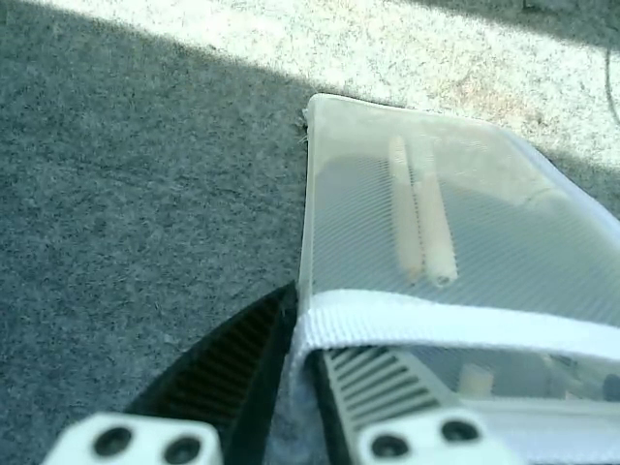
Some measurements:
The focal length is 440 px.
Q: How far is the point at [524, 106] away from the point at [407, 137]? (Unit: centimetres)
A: 8.8 cm.
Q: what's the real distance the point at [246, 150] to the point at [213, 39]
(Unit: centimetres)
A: 7.4 cm.
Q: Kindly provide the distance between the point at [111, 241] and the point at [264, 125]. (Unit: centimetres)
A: 12.4 cm.
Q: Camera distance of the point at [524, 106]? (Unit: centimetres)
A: 28.7 cm.
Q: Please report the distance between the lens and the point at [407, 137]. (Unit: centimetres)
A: 26.5 cm.
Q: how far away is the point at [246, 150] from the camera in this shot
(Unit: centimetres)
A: 28.3 cm.
